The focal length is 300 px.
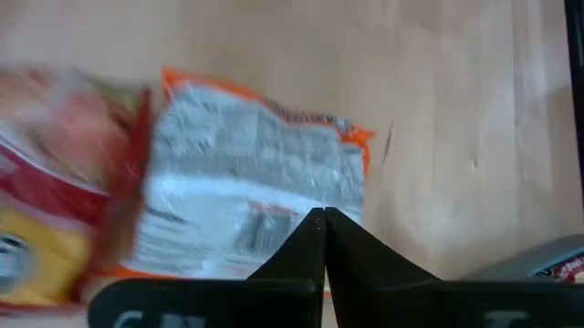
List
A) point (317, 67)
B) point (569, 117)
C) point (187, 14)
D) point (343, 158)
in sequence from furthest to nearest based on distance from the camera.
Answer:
point (569, 117) → point (317, 67) → point (187, 14) → point (343, 158)

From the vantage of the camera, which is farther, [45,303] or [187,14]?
[187,14]

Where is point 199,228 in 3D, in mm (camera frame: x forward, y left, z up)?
(135, 44, -28)

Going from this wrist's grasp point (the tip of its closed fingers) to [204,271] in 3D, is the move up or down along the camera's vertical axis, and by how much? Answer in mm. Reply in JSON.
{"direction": "down", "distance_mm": 31}

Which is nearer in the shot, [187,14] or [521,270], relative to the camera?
[187,14]

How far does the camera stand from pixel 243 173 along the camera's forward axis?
5.67 inches

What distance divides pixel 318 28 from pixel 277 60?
0.157ft

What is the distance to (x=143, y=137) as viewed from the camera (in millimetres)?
143

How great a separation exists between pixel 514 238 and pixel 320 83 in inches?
8.27

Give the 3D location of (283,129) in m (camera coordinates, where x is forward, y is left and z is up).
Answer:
(0.163, 0.006, 0.020)

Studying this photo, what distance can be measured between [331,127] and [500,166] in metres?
0.186

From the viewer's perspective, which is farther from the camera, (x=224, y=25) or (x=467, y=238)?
(x=467, y=238)

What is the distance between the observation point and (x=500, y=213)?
250 millimetres

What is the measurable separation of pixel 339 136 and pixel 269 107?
4.6 cm

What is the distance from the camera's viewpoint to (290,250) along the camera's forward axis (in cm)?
7.1

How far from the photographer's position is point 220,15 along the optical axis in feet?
0.664

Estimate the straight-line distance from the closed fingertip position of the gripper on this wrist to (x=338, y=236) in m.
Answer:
0.029

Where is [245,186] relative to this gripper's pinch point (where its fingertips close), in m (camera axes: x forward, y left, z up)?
(0.032, 0.034, 0.010)

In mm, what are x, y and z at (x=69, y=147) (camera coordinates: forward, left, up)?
(125, 96, 9)

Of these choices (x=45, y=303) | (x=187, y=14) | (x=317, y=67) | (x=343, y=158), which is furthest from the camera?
(x=317, y=67)

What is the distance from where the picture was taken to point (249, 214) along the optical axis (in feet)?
0.466

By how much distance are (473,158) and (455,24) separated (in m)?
0.139

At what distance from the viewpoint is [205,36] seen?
19.5cm

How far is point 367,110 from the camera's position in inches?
8.94

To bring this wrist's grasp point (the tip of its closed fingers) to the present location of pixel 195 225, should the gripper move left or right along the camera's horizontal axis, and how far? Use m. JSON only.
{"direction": "left", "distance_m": 0.055}

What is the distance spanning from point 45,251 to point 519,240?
32.2 centimetres

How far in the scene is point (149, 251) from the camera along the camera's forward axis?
131 millimetres
